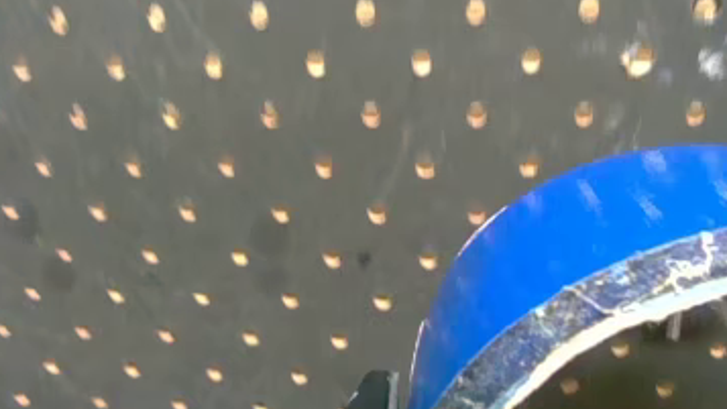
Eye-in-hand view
The pegboard at (86, 49) is how far from the camera?
A. 261 millimeters
B. 174 millimeters
Answer: B
Between the blue tape roll at (675, 294) and the point at (225, 224), how much farther out is the latter?
A. 121 millimeters
B. 256 millimeters
Answer: A
Please report the distance between the lens and the point at (459, 381).
A. 50 millimeters
B. 71 millimeters
C. 35 millimeters
Answer: B
Which has the lower depth value, the point at (540, 355) or the point at (685, 43)?
A. the point at (540, 355)
B. the point at (685, 43)
Answer: A
Is the point at (280, 389) nearer the camera than the point at (616, 137), or is it the reverse?
A. the point at (616, 137)
B. the point at (280, 389)
Answer: A
